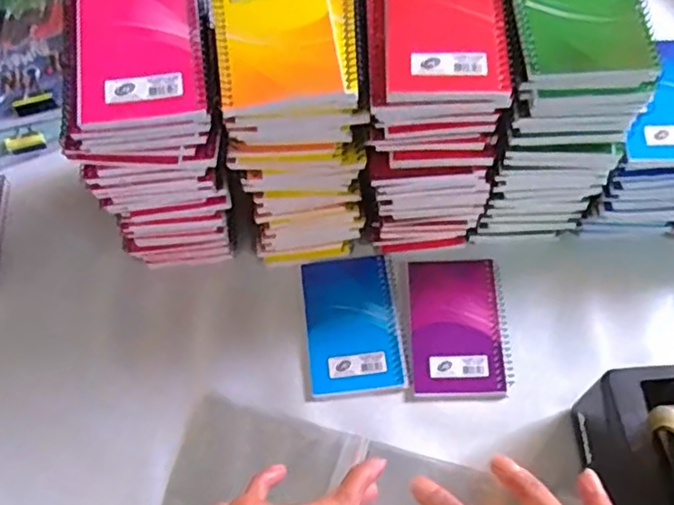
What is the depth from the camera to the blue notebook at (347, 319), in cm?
56.7
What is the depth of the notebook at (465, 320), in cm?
56.6
